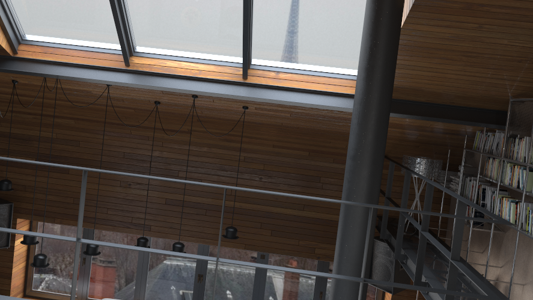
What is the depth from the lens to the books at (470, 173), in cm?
643.5
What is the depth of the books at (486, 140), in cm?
600.2
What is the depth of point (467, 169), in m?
6.443
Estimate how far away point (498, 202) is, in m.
5.421
